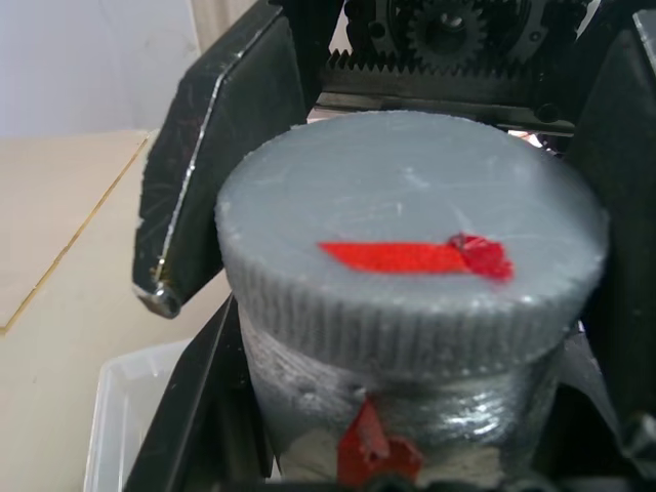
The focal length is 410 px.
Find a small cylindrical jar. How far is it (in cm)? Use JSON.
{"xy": [452, 354], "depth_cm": 5.1}
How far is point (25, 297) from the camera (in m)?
0.314
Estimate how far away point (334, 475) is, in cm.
6.0
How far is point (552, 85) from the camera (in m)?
0.082
